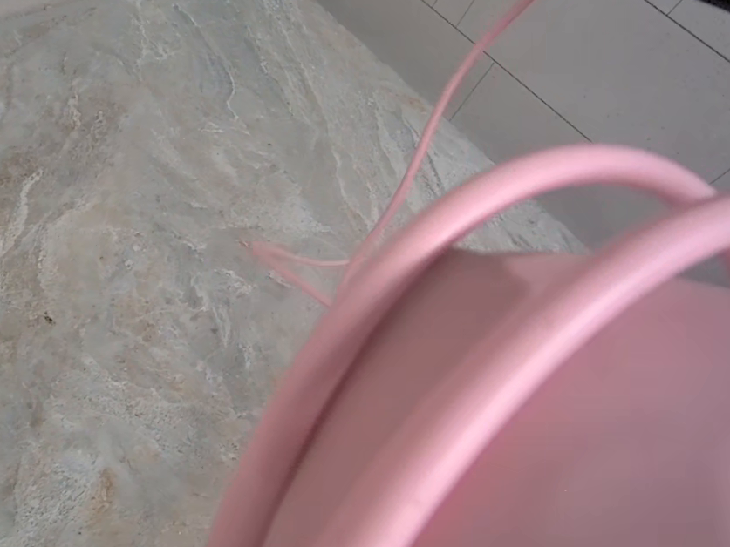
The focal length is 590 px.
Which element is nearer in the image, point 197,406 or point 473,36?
point 197,406

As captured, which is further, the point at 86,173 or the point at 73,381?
the point at 86,173

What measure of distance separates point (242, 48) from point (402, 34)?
0.24 meters

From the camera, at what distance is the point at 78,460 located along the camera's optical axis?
334 mm

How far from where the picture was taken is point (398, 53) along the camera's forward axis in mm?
811

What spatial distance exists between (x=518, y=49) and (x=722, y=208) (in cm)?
70.8

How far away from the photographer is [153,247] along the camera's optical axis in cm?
44.4

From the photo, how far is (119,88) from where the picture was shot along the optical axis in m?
0.52

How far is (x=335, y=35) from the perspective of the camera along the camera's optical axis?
0.73 m

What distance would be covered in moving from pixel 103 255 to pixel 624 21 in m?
0.55

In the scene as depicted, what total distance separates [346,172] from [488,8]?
0.882 ft

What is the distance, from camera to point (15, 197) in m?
0.40

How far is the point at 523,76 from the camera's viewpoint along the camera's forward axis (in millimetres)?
745

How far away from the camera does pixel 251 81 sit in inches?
24.09

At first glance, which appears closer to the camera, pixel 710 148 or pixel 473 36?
pixel 710 148

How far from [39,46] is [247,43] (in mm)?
230

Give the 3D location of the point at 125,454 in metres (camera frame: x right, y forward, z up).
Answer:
(-0.154, 0.351, -0.111)

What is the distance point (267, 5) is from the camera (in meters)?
0.70

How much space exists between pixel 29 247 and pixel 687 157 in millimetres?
638

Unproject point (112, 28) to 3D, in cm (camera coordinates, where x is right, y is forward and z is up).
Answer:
(-25.8, 55.9, 23.9)

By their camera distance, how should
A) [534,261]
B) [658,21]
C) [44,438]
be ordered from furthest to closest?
[658,21] → [44,438] → [534,261]

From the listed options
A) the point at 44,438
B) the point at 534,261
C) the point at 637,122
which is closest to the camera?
the point at 534,261

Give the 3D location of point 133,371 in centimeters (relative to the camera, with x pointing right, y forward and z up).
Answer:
(-16.1, 38.2, -6.5)
